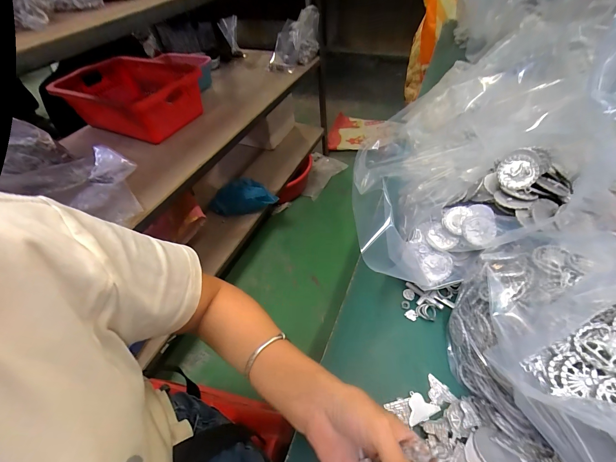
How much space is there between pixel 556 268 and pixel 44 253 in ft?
1.39

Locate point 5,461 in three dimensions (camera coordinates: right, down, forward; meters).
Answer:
(-0.155, 0.118, 0.140)

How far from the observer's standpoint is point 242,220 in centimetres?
114.9

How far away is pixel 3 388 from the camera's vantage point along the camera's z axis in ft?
0.47

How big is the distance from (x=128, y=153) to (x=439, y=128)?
904 millimetres

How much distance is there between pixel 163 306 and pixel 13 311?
114mm

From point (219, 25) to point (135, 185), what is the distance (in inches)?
43.39

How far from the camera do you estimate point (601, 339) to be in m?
0.19

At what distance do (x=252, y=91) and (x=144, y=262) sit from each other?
3.133 ft

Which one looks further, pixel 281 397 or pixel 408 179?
pixel 408 179

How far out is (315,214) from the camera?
1403 mm

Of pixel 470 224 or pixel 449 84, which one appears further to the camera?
pixel 449 84

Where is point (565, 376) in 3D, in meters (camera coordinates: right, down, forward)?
(0.183, 0.103, 0.194)

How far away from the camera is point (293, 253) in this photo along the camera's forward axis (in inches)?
51.78

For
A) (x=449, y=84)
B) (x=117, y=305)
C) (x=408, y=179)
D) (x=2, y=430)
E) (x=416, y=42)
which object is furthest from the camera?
(x=416, y=42)

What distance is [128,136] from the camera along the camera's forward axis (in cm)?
89.0

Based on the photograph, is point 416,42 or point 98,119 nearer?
point 98,119

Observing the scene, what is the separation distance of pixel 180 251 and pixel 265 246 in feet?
3.45

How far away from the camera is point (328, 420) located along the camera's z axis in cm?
22.8

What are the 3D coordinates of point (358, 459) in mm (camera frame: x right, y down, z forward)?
(40, 180, 215)

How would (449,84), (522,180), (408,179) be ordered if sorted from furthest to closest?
(449,84) → (408,179) → (522,180)

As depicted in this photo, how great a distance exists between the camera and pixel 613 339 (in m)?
0.19

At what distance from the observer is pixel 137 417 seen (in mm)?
220
